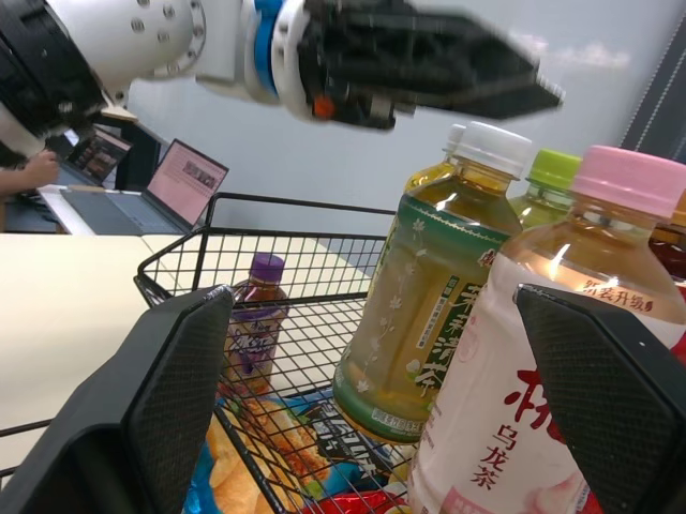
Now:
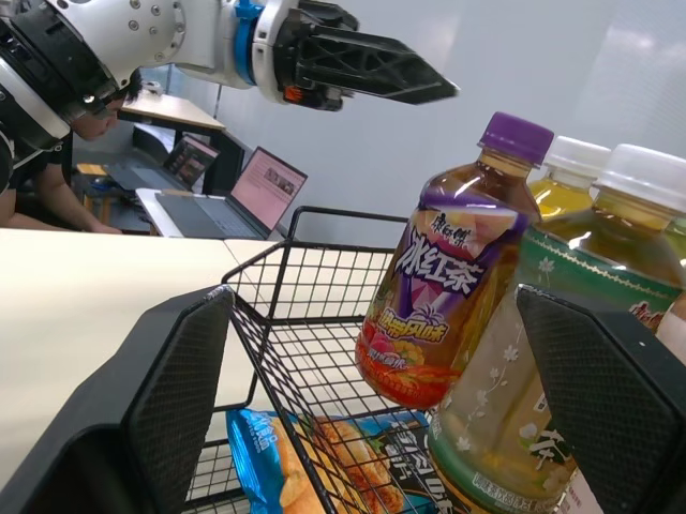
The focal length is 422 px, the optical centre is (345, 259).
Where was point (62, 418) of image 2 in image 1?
on the gripper
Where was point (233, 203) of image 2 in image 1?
[150, 199]
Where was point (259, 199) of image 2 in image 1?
[179, 194]
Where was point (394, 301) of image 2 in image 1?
moved
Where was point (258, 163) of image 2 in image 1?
[176, 156]
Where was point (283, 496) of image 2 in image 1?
[213, 477]
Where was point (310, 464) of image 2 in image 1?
[231, 427]
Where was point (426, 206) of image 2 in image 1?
moved
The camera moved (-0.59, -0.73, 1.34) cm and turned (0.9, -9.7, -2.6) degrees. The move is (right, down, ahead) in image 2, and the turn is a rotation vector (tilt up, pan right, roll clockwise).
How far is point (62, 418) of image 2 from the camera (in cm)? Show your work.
In image 1: it moves with the camera, so can't triangulate
Estimated depth ≈ 5.7 cm
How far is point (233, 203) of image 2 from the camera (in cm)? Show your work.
In image 1: (150, 199)
Lens distortion: small
With the camera's turn undone = (150, 199) rotated by (-0.9, 9.7, 2.6) degrees = (234, 202)
Parallax in x = 234 - 233 = 1 px, too small to triangulate
Estimated depth ≈ 130.3 cm
